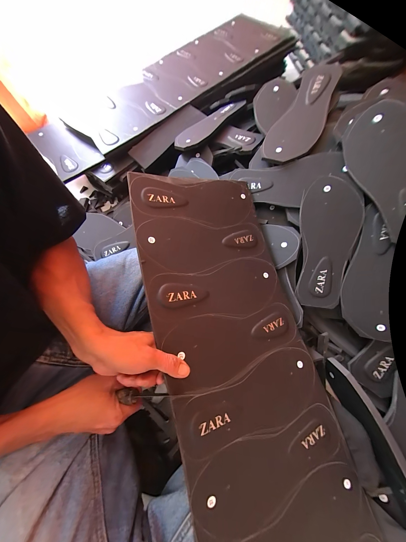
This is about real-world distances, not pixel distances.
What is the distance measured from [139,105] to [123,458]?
0.828 m

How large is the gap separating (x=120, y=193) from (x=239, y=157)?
0.360m

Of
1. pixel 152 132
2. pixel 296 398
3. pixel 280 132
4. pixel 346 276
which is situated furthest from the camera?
pixel 152 132

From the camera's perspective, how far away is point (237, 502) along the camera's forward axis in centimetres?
24.0

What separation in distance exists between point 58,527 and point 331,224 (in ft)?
1.927

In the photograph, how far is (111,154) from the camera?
0.503m

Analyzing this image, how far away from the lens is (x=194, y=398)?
25.2 cm

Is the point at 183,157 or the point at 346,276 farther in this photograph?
the point at 183,157

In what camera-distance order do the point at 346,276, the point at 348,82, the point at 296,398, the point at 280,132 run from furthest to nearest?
the point at 348,82
the point at 280,132
the point at 346,276
the point at 296,398

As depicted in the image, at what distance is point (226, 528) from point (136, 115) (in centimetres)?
84.5

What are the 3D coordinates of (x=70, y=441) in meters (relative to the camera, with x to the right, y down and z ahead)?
(-0.192, 0.248, 0.271)

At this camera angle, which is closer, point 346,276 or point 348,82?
point 346,276

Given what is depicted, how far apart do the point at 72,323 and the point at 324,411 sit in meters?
0.407

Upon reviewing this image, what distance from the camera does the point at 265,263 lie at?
37.1 centimetres

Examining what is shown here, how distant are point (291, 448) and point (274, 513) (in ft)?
0.248

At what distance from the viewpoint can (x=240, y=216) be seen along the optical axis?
38.5cm

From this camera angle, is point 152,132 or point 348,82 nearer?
point 152,132

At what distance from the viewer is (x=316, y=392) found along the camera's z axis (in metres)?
0.319

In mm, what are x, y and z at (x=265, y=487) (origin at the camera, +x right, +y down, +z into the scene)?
(85, 294, 254)

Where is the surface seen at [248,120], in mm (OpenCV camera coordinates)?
(124, -411, 510)

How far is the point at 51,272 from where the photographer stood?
0.265 metres

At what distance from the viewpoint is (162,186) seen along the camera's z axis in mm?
327

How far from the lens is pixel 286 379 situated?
12.31 inches
